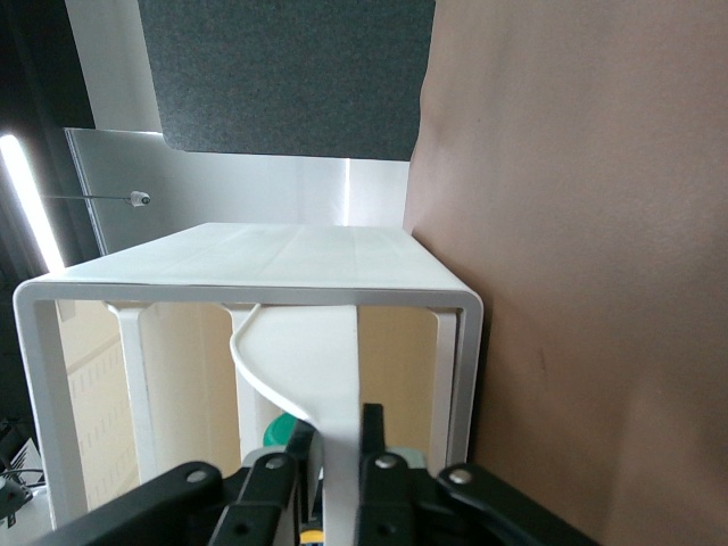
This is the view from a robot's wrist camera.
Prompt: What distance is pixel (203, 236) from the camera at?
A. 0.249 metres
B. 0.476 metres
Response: B. 0.476 metres

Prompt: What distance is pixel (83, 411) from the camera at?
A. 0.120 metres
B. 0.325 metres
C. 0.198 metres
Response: B. 0.325 metres

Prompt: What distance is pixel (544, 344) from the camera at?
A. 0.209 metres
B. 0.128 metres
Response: A. 0.209 metres

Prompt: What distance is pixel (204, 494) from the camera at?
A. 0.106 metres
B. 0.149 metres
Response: A. 0.106 metres

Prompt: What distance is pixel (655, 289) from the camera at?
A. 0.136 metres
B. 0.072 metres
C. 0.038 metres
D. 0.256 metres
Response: A. 0.136 metres

